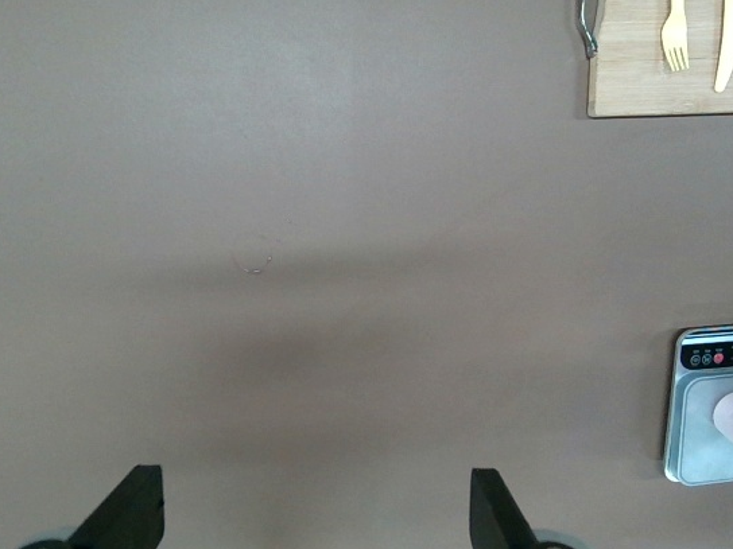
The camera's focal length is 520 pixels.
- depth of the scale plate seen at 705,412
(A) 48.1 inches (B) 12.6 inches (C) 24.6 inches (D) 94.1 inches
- (C) 24.6 inches
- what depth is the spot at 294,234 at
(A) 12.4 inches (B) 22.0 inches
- (B) 22.0 inches
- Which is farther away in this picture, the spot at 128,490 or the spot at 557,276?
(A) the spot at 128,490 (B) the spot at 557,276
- (B) the spot at 557,276
